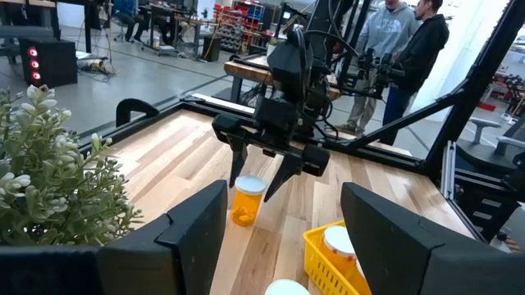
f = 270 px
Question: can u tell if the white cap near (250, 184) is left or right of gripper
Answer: Left, as far as I can tell.

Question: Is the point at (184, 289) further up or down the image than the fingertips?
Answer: In the image, the point at (184, 289) appears further down.

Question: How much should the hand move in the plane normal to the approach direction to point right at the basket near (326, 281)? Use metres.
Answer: The in-plane displacement from the gripper axis to the basket near (326, 281) amounts to 0.062 m to the right and 0.192 m down.

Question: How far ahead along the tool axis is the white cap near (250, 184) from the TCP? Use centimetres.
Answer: Looks like 24.5 cm.

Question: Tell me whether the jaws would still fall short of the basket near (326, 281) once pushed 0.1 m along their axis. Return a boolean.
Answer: true

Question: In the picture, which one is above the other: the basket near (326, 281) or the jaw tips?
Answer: In the picture, the jaw tips are above the basket near (326, 281).

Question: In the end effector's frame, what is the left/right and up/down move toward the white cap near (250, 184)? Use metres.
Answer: The gripper should go 0.031 m to the left and 0.122 m down.

